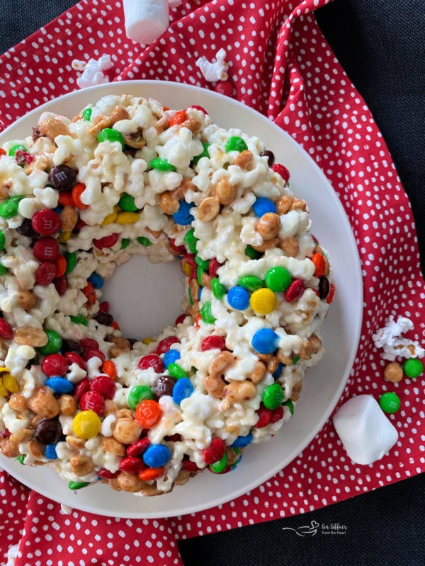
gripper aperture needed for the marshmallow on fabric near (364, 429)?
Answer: approx. 29 millimetres
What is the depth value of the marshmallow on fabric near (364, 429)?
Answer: approx. 522 millimetres
